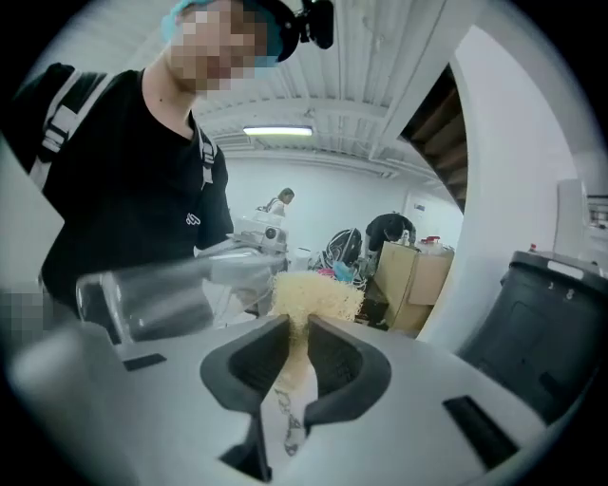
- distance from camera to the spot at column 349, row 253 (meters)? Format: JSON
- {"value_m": 1.056}
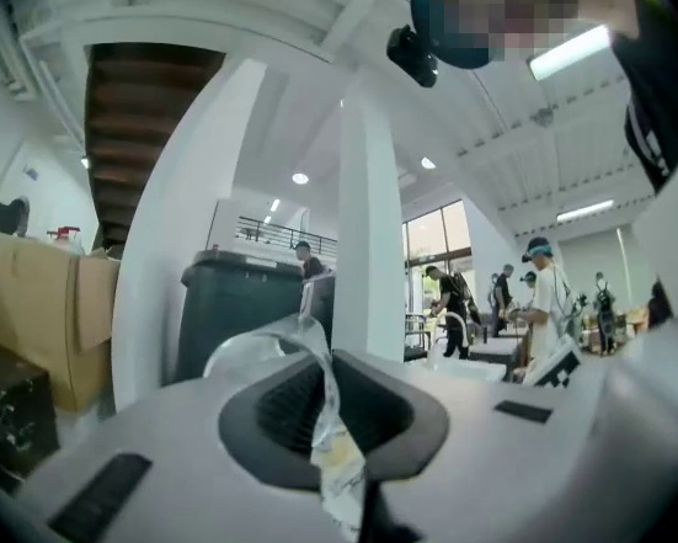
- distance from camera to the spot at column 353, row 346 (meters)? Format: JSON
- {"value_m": 0.676}
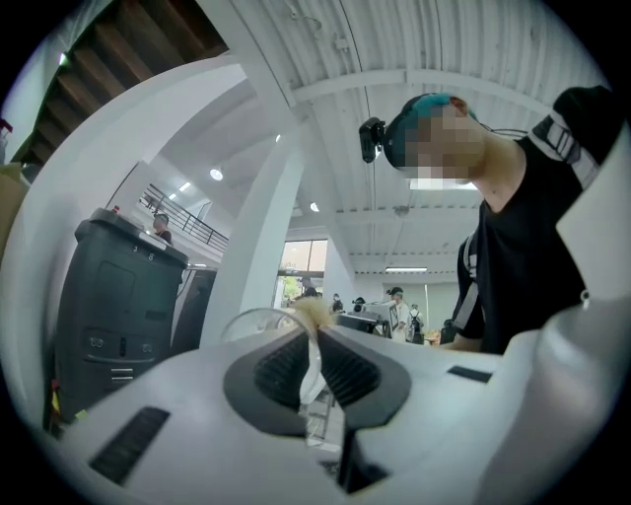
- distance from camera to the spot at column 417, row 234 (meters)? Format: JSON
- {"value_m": 2.818}
